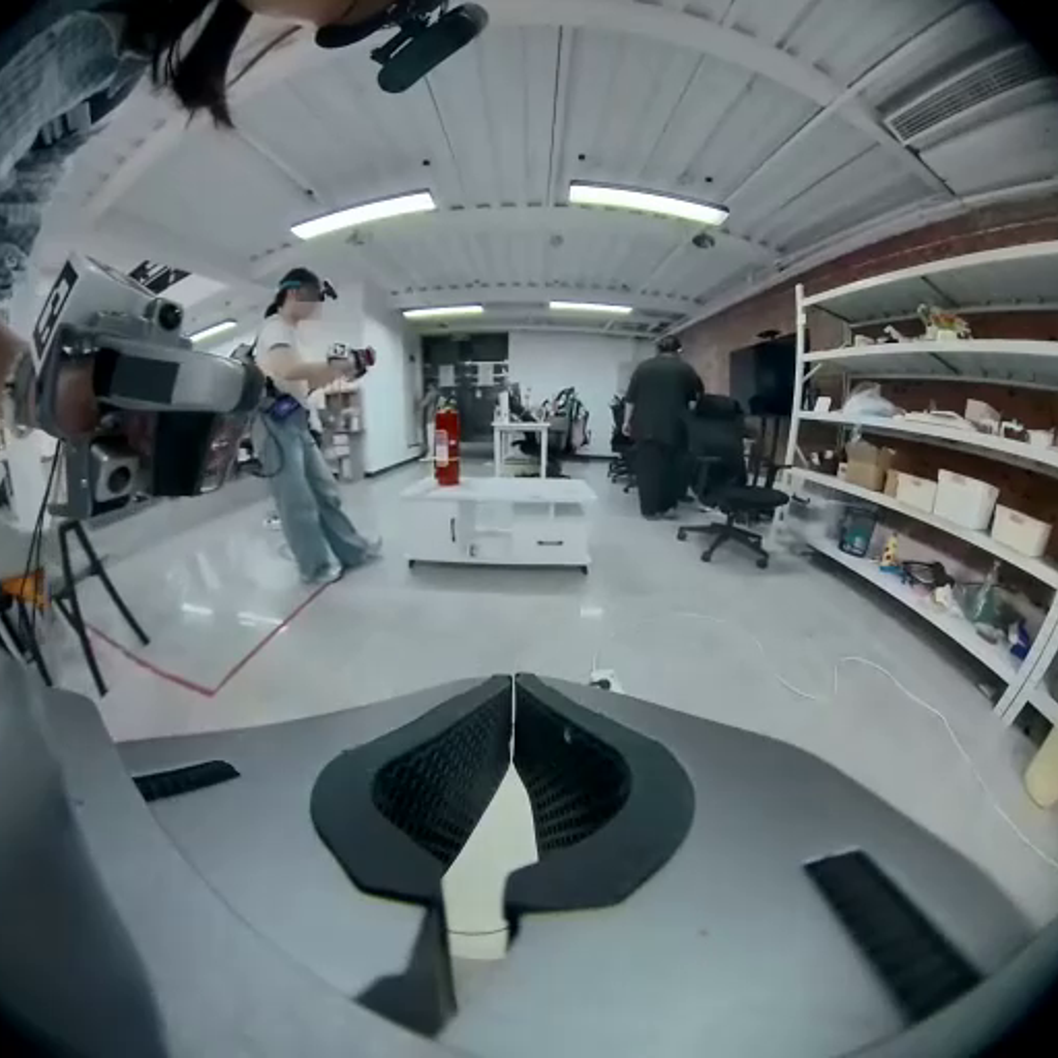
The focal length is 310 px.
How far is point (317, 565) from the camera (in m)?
1.439
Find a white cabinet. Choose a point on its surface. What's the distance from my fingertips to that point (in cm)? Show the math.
Where the fingertips would meet: pixel (493, 676), depth ~ 10.7 cm
White cabinet: pixel (499, 523), depth ~ 191.4 cm
Ahead = object depth - fingertip depth = 191.4 - 10.7 = 180.7 cm
Right of the fingertips ~ -8.1 cm
Down from the fingertips ~ -8.1 cm
Distance = sqrt(ahead**2 + right**2 + down**2) = sqrt(180.7**2 + (-8.1)**2 + (-8.1)**2) = 181.1 cm
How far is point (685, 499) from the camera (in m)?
3.150
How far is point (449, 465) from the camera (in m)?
1.654
